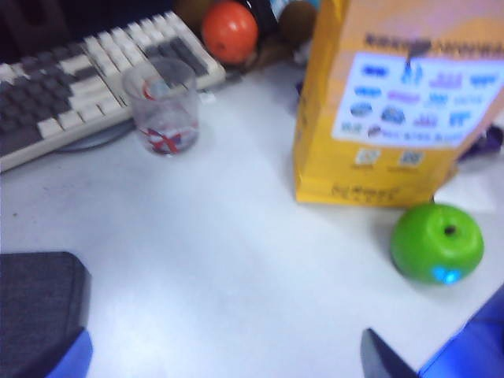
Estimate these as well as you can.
Q: how far left right up down to get on the bag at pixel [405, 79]
[A] left: 114 mm, down: 23 mm
[B] left: 114 mm, up: 23 mm
[C] right: 114 mm, down: 23 mm
[D] right: 114 mm, up: 23 mm
A: [D]
Q: How far is the apple beyond where the jaws currently end, along the gripper axis?
[A] 122 mm
[B] 191 mm
A: [B]
Q: Is it a move to the right to line the TCP up with the apple?
[A] Yes
[B] No
A: [A]
